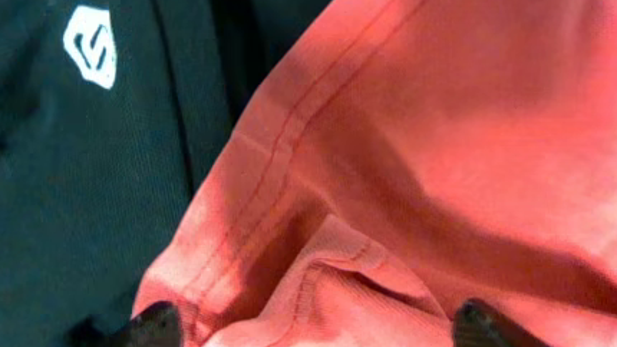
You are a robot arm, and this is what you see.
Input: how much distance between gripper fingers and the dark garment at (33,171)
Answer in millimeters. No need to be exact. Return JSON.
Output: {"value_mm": 88}
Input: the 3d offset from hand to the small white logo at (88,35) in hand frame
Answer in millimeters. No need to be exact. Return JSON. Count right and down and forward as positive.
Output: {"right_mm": -57, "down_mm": -49, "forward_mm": 47}
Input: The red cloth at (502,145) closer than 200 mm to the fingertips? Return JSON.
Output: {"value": true}
